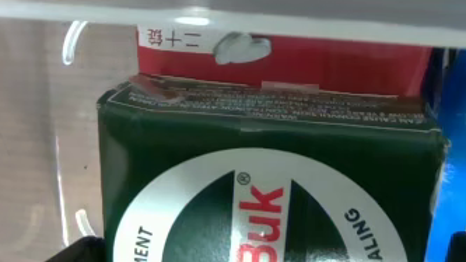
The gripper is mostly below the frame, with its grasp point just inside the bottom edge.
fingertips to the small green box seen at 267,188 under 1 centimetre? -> no
